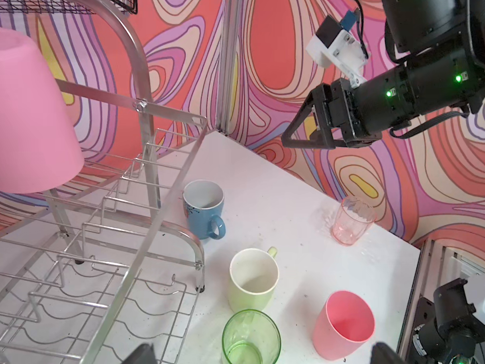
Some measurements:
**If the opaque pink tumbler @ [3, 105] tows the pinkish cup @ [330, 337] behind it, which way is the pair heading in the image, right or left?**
left

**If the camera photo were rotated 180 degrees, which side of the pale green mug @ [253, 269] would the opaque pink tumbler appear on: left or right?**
right

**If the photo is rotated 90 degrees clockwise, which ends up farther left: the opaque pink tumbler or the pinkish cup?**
the pinkish cup

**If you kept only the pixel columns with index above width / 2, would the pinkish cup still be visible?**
yes

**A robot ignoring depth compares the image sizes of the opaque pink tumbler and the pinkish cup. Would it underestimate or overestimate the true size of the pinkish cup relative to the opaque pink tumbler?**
underestimate

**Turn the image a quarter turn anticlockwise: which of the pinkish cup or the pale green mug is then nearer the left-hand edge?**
the pale green mug

